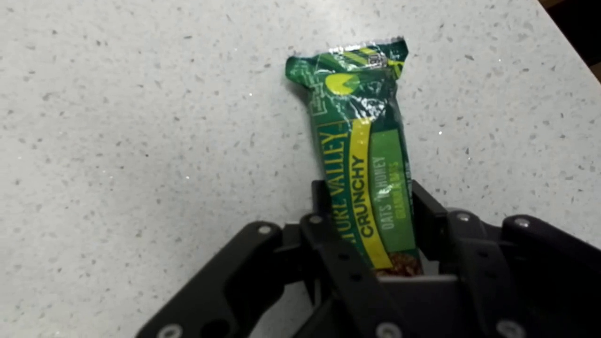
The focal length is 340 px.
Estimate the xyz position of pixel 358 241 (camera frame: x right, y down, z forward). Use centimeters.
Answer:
(2.3, 3.3, 14.6)

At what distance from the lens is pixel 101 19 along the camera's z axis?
163mm

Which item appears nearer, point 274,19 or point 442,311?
point 442,311

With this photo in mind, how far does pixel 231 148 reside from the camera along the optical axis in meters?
0.170

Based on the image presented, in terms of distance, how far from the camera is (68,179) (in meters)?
0.172

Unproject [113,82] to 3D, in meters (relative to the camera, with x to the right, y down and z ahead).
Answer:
(-0.092, -0.040, 0.167)

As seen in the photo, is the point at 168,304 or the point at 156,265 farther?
the point at 156,265

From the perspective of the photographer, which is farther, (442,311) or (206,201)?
(206,201)

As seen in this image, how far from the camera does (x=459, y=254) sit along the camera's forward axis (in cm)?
9.6

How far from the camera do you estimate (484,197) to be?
17.1 centimetres

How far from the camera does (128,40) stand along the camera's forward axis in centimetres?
16.4

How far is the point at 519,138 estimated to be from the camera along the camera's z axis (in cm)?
16.7

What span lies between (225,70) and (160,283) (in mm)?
114

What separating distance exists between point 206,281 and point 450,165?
12.8 centimetres

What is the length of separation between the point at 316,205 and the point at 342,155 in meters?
0.024

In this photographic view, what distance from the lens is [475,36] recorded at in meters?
0.162

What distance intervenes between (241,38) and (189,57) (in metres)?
0.027

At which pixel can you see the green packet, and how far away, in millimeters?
(358, 108), 143 millimeters
